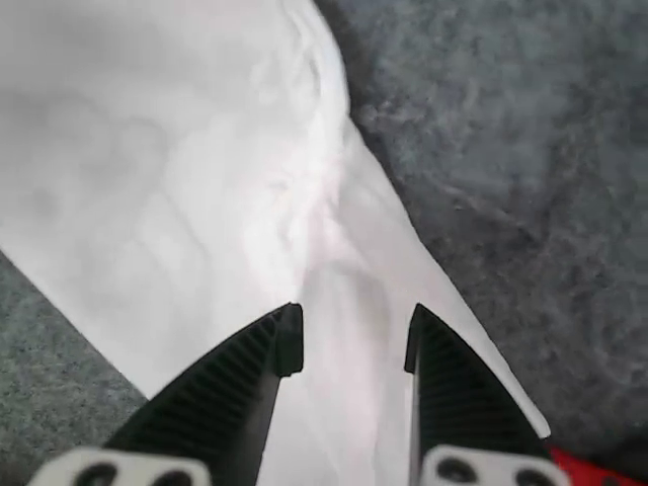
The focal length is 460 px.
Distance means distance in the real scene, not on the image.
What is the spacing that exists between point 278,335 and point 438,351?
0.040m

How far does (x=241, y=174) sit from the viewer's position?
0.170m

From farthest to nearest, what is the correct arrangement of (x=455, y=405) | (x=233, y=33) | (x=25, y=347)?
1. (x=25, y=347)
2. (x=233, y=33)
3. (x=455, y=405)

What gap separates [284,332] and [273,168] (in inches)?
2.91

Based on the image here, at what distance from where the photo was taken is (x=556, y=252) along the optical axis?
186 millimetres

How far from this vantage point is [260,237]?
17.7cm

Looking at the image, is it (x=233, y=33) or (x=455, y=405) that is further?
(x=233, y=33)

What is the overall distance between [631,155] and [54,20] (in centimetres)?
21.3

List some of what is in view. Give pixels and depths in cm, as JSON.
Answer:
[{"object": "white shirt", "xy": [153, 182], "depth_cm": 16.9}]

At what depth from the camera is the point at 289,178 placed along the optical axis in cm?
17.1

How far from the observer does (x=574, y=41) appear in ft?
0.535

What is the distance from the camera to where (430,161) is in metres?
0.173

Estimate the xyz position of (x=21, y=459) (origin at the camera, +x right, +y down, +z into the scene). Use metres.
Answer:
(-0.138, 0.096, 0.201)

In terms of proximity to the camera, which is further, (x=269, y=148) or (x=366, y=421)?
(x=366, y=421)

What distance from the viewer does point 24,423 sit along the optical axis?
19.6 cm

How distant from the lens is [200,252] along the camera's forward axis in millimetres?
178

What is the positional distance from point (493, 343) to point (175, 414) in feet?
0.483

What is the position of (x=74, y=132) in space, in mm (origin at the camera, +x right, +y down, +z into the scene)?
(-92, -40, 163)
